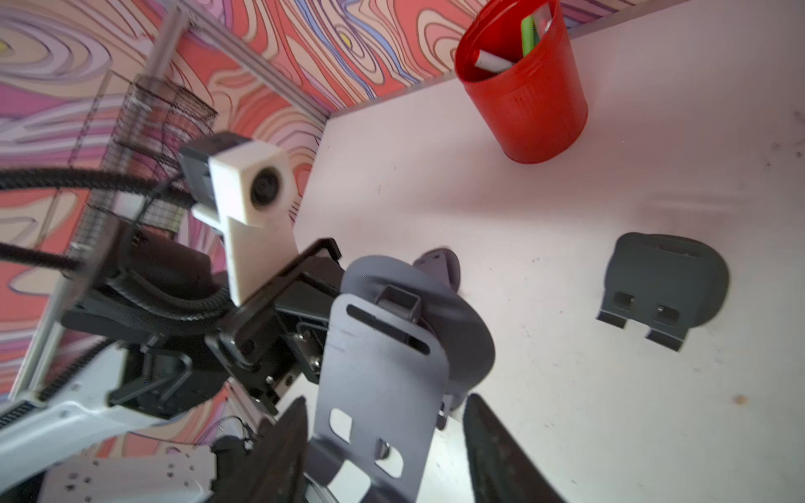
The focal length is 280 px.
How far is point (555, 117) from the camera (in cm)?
32.3
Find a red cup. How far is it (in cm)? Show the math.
Location: (529, 102)
Endpoints: (467, 93), (575, 65)
Size in pixels = sqrt((575 - 467)**2 + (93 - 65)**2) = 112 px
Physical size ~ 11.6 cm
Distance = focal length * physical size / size in pixels = 280 * 11.6 / 112 = 29.0 cm
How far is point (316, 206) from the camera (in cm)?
74.3
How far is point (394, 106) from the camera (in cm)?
63.6
